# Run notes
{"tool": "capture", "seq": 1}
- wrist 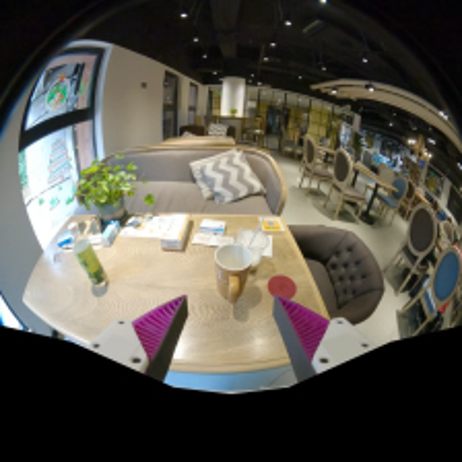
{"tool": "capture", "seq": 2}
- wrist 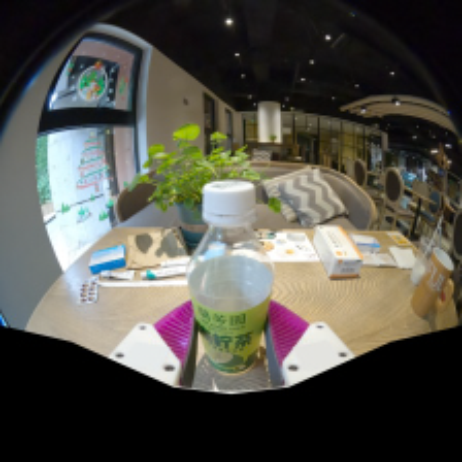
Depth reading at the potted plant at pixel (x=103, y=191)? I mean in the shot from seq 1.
~553 millimeters
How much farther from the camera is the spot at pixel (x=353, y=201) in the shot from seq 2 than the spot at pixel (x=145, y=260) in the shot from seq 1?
523 millimeters
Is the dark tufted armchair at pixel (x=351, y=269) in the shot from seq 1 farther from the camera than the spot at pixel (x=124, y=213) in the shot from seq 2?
nope
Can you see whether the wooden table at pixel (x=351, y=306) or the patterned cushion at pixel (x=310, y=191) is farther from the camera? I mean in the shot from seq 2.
the patterned cushion
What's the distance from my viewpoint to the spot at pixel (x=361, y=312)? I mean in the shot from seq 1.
~487 millimeters
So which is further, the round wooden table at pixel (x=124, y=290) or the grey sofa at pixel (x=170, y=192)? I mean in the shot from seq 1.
the grey sofa
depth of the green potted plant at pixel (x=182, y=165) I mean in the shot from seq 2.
~387 millimeters
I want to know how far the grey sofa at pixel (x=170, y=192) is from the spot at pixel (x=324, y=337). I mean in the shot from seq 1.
~1479 millimeters
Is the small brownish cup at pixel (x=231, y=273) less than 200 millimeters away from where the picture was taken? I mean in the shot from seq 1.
nope
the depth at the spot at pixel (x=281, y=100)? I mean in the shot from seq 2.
~3946 millimeters
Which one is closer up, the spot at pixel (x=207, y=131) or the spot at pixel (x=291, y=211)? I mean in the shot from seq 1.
the spot at pixel (x=291, y=211)
